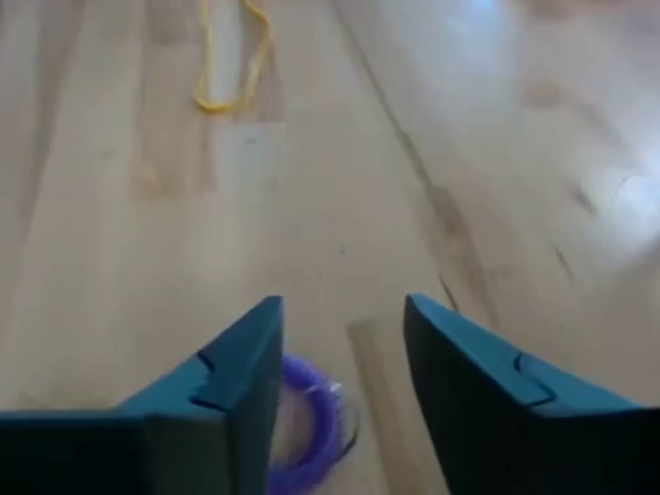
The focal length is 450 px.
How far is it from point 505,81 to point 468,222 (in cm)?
12.5

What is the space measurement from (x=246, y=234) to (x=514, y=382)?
0.150m

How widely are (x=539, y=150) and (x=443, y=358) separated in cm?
19.5

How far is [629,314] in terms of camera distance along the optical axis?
0.184 metres

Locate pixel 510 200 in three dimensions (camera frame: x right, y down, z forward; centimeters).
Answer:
(8.7, -2.3, 22.0)

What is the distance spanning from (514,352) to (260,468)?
0.161 feet

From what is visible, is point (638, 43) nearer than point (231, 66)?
No

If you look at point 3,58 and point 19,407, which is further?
point 3,58

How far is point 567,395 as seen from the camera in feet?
0.209

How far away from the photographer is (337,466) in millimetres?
144

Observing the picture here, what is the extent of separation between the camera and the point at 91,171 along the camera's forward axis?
0.219 metres

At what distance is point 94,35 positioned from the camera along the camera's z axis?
0.299 metres

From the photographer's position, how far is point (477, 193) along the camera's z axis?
22.1 centimetres

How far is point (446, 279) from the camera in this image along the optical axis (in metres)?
0.190

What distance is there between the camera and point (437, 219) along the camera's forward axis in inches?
8.27

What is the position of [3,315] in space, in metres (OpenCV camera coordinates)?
(-0.129, 0.027, 0.169)

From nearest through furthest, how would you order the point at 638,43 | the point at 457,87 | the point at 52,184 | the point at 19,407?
the point at 19,407, the point at 52,184, the point at 457,87, the point at 638,43
